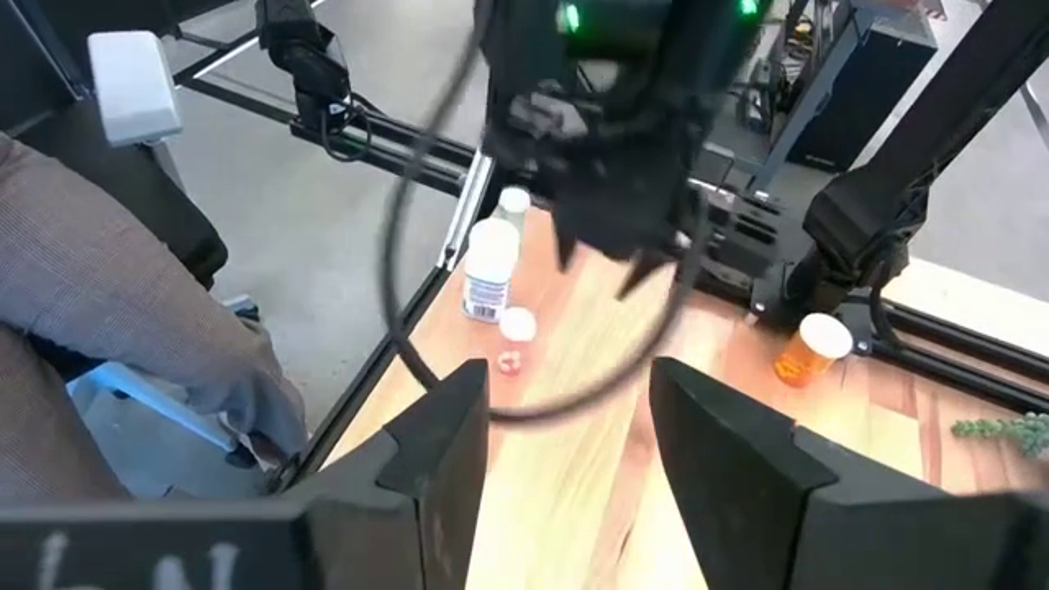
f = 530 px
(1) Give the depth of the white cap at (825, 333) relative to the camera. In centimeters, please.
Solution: 48.4 centimeters, roughly.
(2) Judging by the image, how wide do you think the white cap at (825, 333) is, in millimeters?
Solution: Maybe 46 millimeters.
